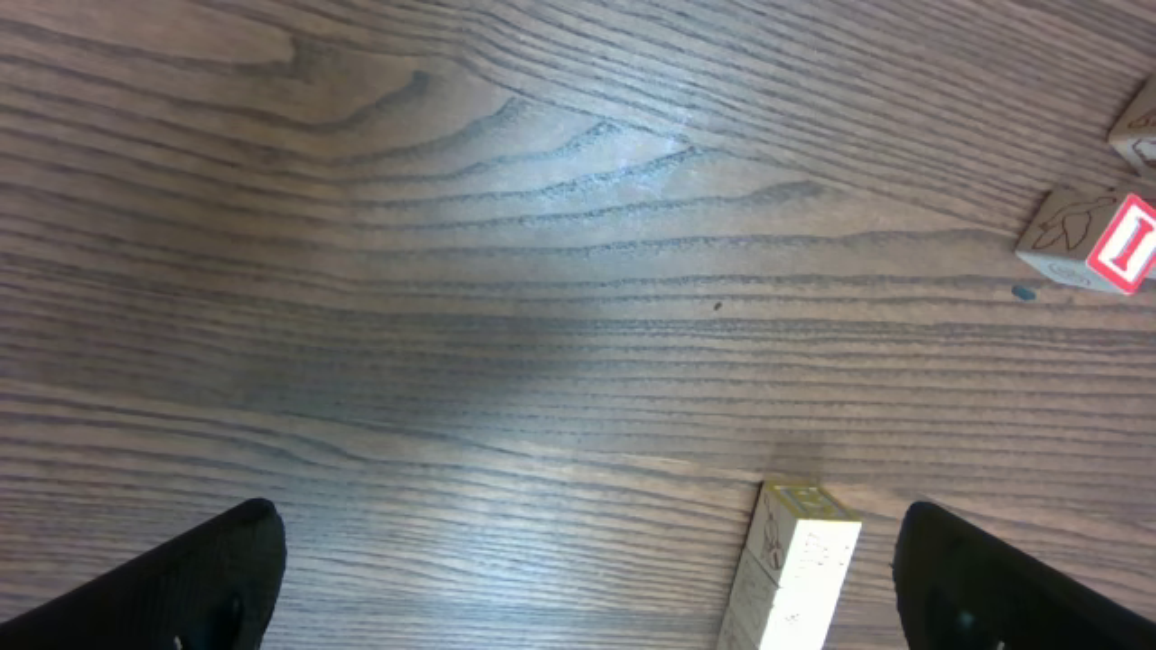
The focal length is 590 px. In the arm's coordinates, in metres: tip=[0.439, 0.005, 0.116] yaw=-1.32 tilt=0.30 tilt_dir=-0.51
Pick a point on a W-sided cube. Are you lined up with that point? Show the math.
W-sided cube: at (1090, 235)
Spot straight below the gripper: (508, 341)
Error right in the image ≈ 0.218 m
Error up in the image ≈ 0.039 m
Image right, in the arm's axes = (cos(yaw), sin(yaw)) = (cos(-1.32), sin(-1.32)) = (0.248, -0.969)
Image up, in the arm's axes = (-sin(yaw), cos(yaw)) = (0.969, 0.248)
Move = error right * image right + error up * image up = 0.218 * (0.248, -0.969) + 0.039 * (0.969, 0.248) = (0.092, -0.202) m
Target = tip + move = (0.439, 0.005) + (0.092, -0.202) = (0.531, -0.197) m
Distance to move = sqrt(0.092^2 + (-0.202)^2) = 0.222 m
Lined up (within 0.02 m)? 0.222 >= 0.02, so no
